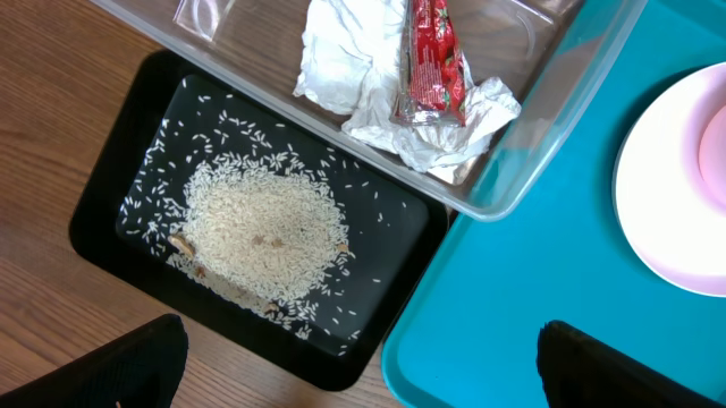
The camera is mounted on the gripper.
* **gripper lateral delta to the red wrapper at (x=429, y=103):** Right: 0.045 meters
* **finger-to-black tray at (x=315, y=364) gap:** 0.264 meters
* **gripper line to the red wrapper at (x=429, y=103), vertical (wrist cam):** Up: 0.023 meters
